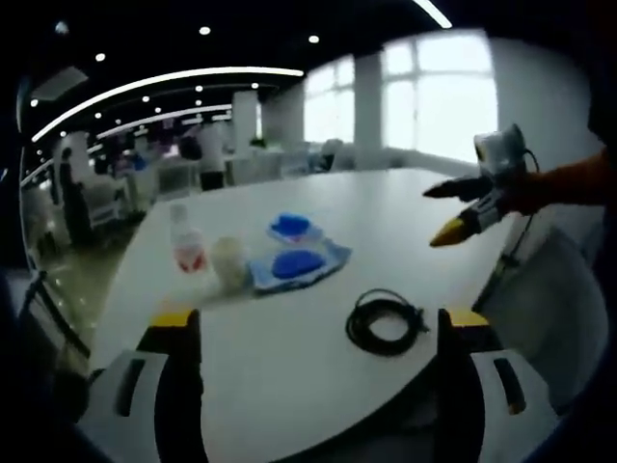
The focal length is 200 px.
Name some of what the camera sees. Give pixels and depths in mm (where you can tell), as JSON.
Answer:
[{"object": "black cable", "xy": [384, 322]}, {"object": "worktop", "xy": [289, 367], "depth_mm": 216}]

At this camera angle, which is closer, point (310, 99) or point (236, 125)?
point (310, 99)

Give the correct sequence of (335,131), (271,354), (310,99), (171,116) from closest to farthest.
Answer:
(271,354) → (171,116) → (335,131) → (310,99)

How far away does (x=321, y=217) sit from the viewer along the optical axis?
0.680 m

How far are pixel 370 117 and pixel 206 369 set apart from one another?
346.0cm

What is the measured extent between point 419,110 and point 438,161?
2.461ft

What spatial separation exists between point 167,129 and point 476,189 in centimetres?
348.1

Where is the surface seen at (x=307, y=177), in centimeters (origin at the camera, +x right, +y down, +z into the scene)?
(-5.9, -31.8, 129.0)

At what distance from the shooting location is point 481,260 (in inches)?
16.34

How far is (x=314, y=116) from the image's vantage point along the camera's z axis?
161.50 inches

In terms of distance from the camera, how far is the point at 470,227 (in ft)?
0.628

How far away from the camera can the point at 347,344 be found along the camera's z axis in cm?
25.1

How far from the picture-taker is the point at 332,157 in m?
2.829

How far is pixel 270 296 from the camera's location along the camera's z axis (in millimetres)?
341

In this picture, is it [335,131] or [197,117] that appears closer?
[335,131]

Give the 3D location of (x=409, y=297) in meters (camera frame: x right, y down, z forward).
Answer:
(0.170, 0.130, 0.332)

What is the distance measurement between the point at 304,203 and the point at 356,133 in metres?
2.925

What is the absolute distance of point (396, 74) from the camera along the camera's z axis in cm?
222.9
